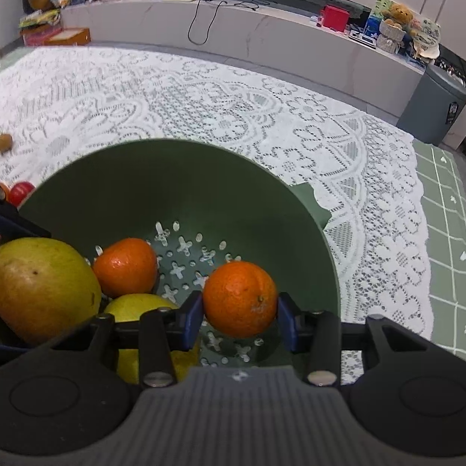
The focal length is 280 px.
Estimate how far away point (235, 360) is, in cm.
18.5
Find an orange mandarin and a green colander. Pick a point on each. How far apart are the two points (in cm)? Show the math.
Orange mandarin: pixel (239, 298), depth ≈ 13.2 cm
Green colander: pixel (140, 182), depth ≈ 19.3 cm
Offset in the image plane ≈ 10.0 cm
Depth offset = 19.3 - 13.2 = 6.1 cm
Straight-line distance = √(offset in the image plane² + depth offset²) = √(10.0² + 6.1²) = 11.7 cm
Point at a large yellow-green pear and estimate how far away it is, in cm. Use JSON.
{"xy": [40, 287], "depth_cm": 10.3}
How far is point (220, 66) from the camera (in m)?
0.422
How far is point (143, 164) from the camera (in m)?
0.184
